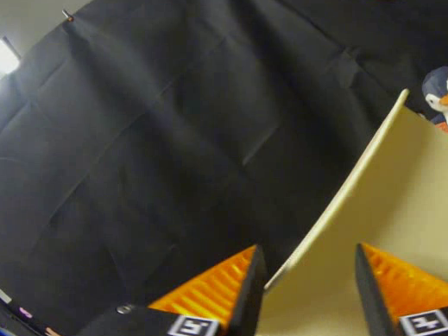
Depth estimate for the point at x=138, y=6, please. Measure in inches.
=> 35.8in
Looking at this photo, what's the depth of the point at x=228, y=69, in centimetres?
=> 92.5cm
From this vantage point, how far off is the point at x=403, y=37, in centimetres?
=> 67.3cm
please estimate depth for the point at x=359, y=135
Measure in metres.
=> 0.951m
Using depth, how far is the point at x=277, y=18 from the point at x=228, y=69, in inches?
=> 12.4in
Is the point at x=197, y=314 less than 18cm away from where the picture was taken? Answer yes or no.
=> yes
